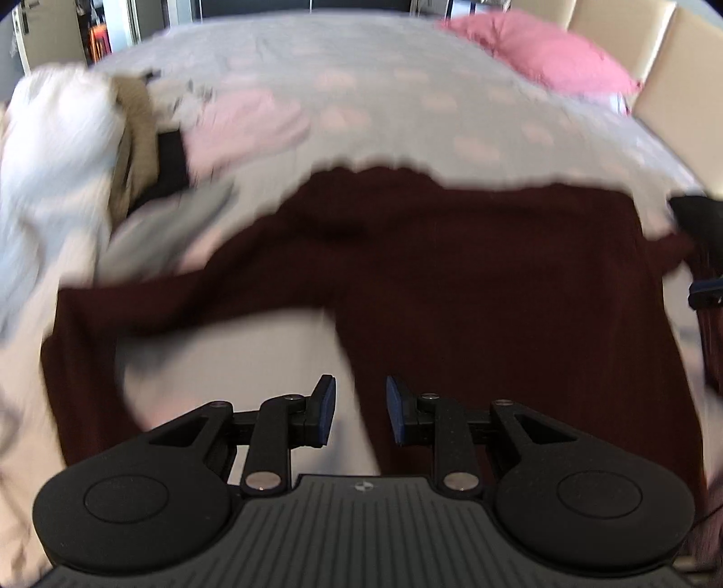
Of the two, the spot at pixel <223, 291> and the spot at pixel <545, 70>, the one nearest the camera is the spot at pixel <223, 291>.
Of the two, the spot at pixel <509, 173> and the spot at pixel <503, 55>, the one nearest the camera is the spot at pixel <509, 173>.
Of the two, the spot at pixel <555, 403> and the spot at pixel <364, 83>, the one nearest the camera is the spot at pixel <555, 403>.
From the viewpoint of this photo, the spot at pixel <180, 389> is 198 mm away.
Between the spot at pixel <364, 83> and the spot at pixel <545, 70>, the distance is 584 mm.
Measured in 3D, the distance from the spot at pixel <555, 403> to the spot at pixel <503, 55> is 1042 mm.
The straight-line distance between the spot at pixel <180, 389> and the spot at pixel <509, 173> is 417 mm.
